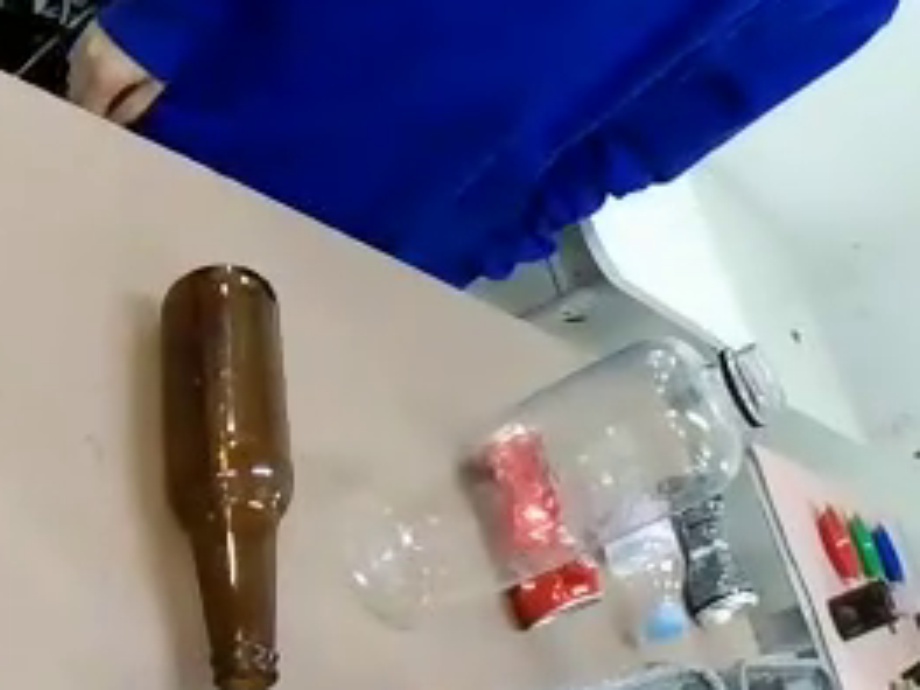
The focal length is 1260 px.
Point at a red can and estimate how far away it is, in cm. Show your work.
Location: (557, 590)
Edges: (513, 612), (599, 575)
Apparent size = √((599 - 513)² + (612 - 575)²) = 94 px
True size ≈ 5.8 cm
Distance from the camera = focal length · true size / apparent size = 1260 · 5.8 / 94 = 77.7 cm
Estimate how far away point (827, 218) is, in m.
3.389
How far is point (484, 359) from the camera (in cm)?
89.6
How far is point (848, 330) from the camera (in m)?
3.578
